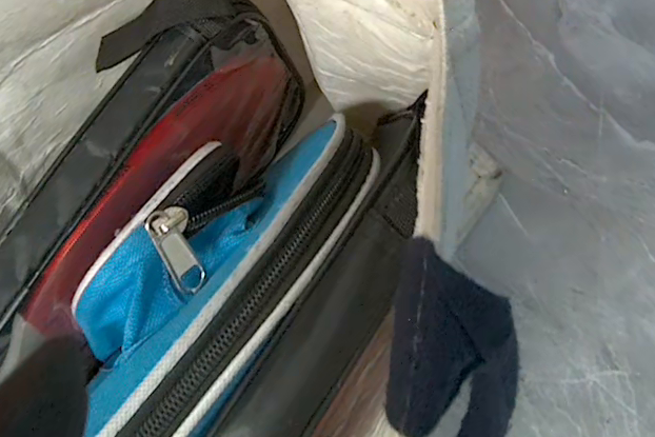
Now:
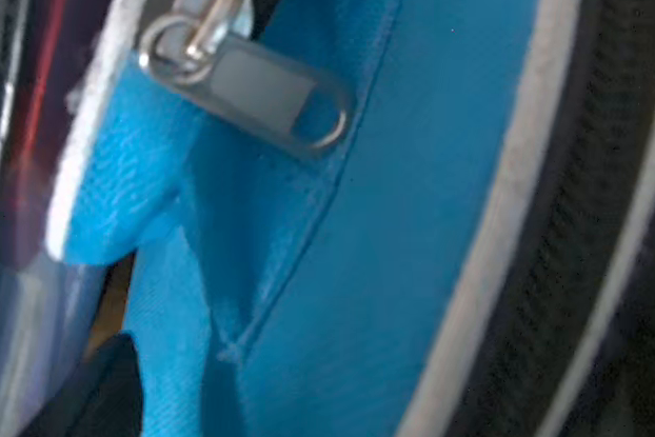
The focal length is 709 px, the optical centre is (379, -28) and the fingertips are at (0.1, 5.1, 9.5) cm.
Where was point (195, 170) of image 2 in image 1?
[143, 274]
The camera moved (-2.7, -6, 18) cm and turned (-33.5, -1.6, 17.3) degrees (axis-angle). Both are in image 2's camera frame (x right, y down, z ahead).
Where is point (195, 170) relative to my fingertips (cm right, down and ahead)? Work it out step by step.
Same point in image 1: (143, 274)
Lens distortion: small, but non-square pixels can throw off triangulation
Depth ≈ 10.5 cm
Right of the camera ≈ -2.7 cm
Down from the camera ≈ 2.7 cm
From the fingertips = (right, down, depth) - fingertips = (-2.7, 2.7, 10.5) - (0.1, 5.1, 9.5) = (-2.8, -2.4, 1.0) cm
Between the fingers? no
